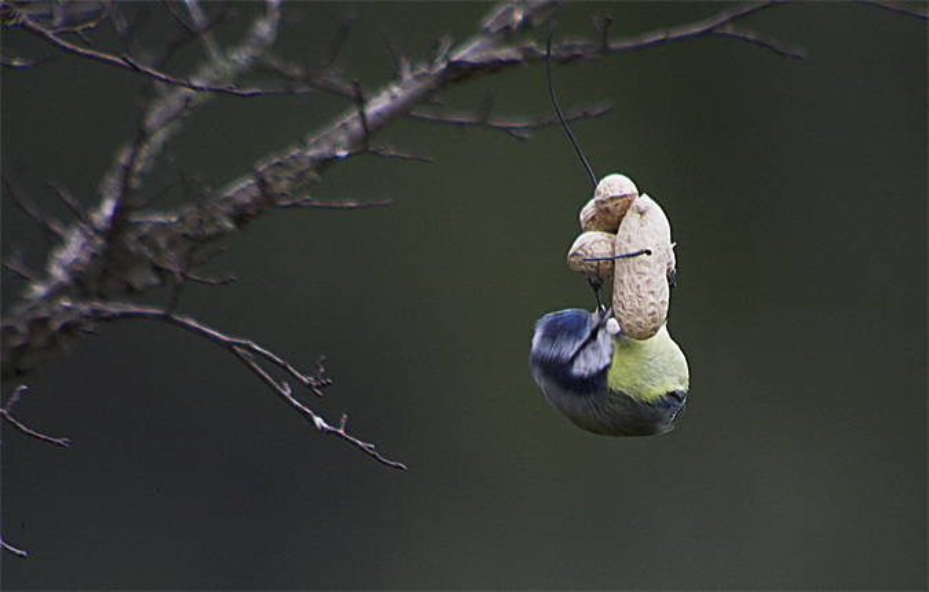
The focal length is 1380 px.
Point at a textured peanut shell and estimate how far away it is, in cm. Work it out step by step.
Location: (643, 270)
Edge pixels: (639, 337), (647, 196)
Apparent span = √((647 - 639)² + (337 - 196)²) = 141 px
Real span ≈ 4.2 cm
Distance from the camera = focal length · real span / apparent span = 1380 · 4.2 / 141 = 41.1 cm
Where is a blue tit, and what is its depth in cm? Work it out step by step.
Location: (609, 373)
Edge pixels: (533, 340), (683, 406)
Apparent span = √((683 - 533)² + (406 - 340)²) = 164 px
Real span ≈ 5.1 cm
Distance from the camera = focal length · real span / apparent span = 1380 · 5.1 / 164 = 42.9 cm
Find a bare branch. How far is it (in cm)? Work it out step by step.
Location: (244, 357)
Edge pixels: (68, 302), (403, 467)
Apparent span = √((403 - 68)² + (467 - 302)²) = 373 px
Real span ≈ 12.4 cm
Distance from the camera = focal length · real span / apparent span = 1380 · 12.4 / 373 = 45.9 cm
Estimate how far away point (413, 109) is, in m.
0.546
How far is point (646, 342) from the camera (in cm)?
42.9
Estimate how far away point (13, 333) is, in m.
0.508
